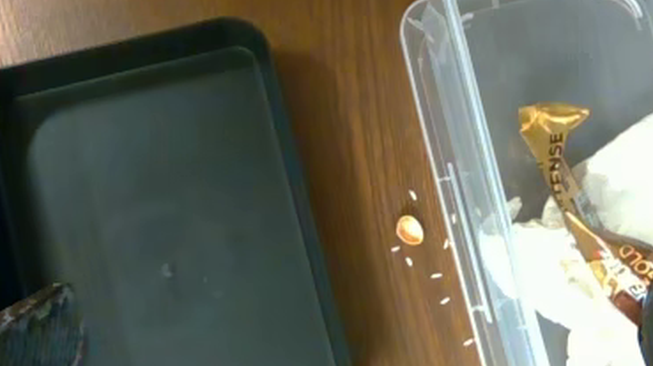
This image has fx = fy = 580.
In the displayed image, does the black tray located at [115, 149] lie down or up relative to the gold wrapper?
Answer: up
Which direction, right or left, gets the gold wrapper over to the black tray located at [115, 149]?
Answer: left
